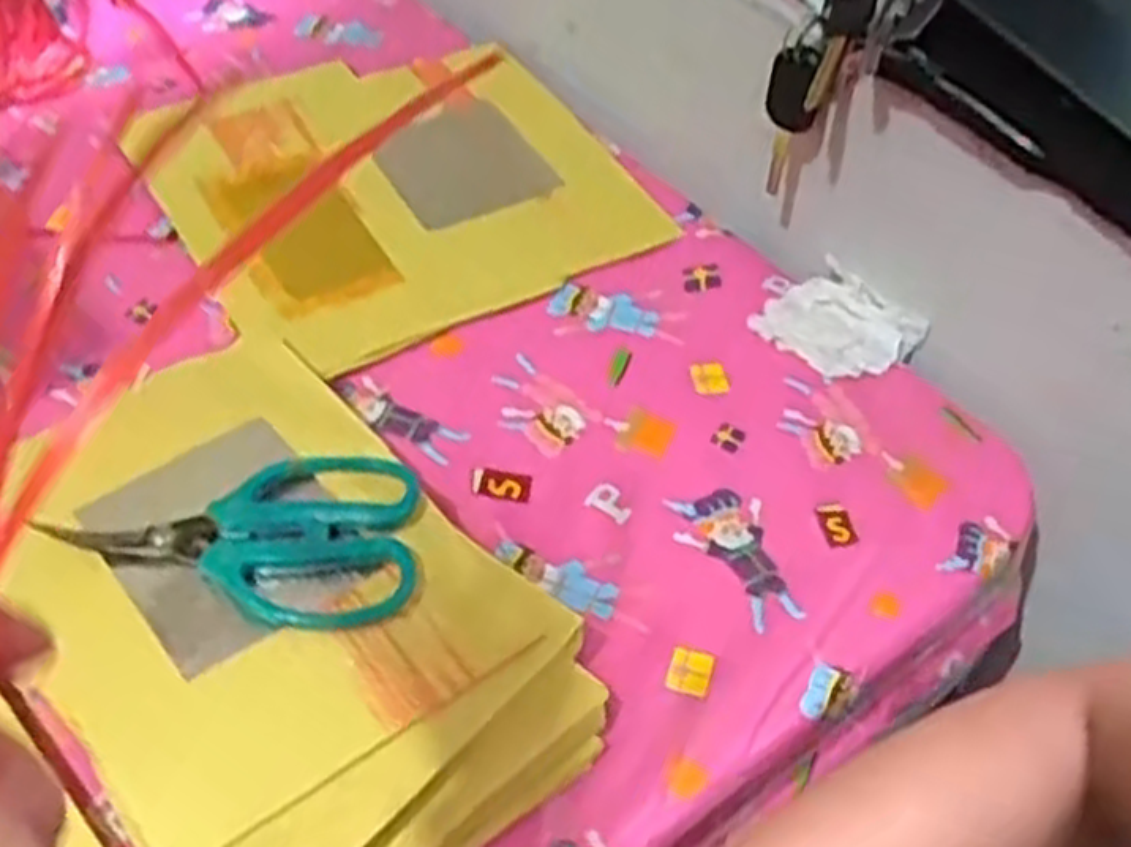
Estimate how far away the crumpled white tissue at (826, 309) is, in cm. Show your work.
Edges: (784, 284), (902, 363)
True size ~ 7.6 cm
Apparent size = sqrt((902 - 784)**2 + (363 - 284)**2) = 142 px
Focal length ~ 1190 px
Distance from the camera = focal length * true size / apparent size = 1190 * 7.6 / 142 = 63.7 cm
